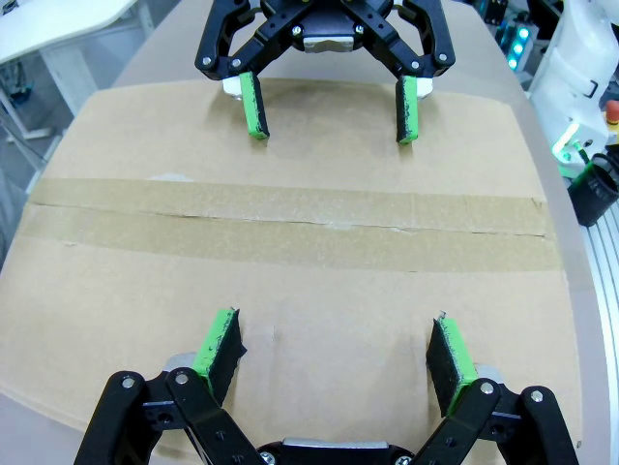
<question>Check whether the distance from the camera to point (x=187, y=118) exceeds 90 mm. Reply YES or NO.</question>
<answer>YES</answer>
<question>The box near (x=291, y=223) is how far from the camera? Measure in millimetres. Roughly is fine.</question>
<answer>182 mm</answer>
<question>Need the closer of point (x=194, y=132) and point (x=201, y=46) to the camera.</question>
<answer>point (x=201, y=46)</answer>
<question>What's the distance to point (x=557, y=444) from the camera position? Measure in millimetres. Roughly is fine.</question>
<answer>65 mm</answer>
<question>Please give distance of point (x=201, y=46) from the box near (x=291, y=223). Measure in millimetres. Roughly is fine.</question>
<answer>125 mm</answer>
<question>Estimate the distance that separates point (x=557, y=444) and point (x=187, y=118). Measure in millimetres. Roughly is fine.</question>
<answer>260 mm</answer>
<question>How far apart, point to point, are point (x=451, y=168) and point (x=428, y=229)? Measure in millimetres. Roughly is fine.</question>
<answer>49 mm</answer>
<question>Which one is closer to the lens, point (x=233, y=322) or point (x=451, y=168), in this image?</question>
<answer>point (x=233, y=322)</answer>
